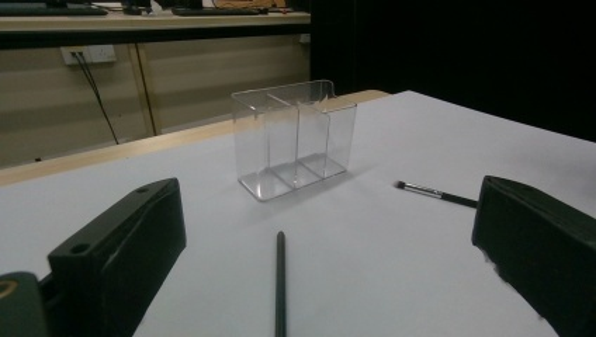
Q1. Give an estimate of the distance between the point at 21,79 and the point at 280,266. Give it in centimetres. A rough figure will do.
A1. 134cm

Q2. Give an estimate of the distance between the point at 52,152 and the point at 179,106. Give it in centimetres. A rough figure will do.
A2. 56cm

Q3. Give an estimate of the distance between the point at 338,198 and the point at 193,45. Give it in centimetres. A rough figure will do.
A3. 139cm

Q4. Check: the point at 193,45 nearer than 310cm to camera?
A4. Yes

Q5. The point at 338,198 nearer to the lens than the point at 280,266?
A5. No

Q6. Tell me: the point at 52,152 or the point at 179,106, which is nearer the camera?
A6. The point at 52,152

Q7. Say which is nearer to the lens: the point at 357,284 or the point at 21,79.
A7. The point at 357,284

